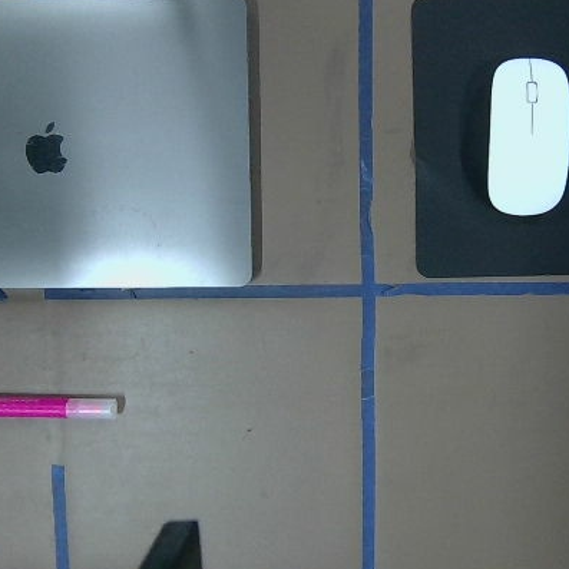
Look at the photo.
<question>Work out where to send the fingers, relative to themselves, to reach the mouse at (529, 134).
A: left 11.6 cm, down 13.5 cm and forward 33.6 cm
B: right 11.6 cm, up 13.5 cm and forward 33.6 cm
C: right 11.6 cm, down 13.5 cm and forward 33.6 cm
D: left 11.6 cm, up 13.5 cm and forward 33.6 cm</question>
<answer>B</answer>
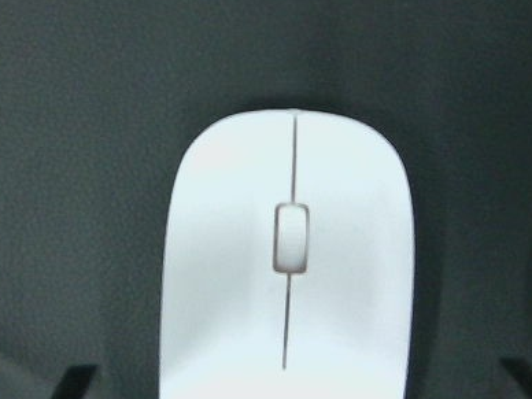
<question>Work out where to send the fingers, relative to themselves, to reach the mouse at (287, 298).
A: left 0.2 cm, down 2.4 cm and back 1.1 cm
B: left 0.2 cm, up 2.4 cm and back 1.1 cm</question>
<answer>B</answer>
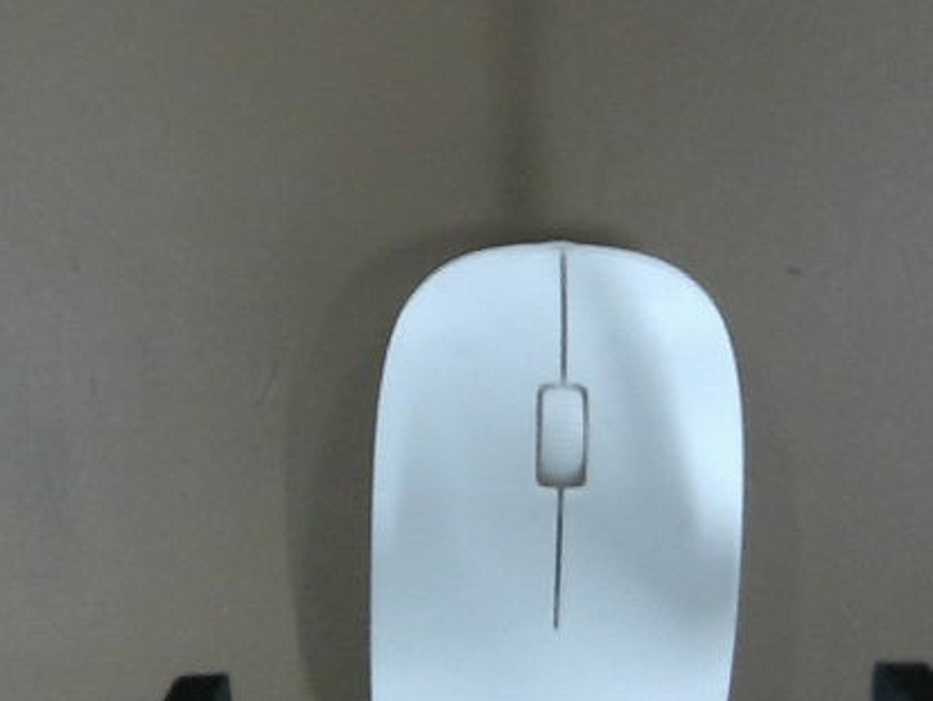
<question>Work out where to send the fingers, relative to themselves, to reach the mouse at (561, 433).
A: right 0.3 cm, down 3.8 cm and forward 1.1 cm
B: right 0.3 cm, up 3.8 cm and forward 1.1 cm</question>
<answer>B</answer>
